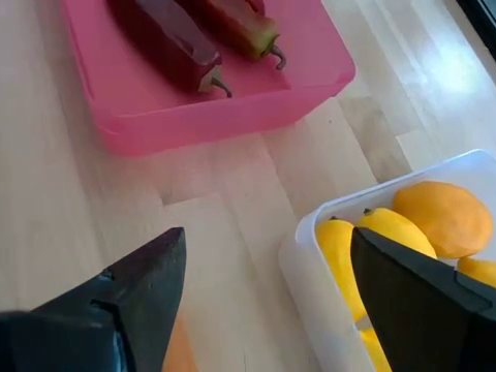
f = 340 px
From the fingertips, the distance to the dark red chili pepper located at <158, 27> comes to 209mm.
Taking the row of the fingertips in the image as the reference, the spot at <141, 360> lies below it.
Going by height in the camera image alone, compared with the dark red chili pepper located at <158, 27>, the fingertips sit lower.
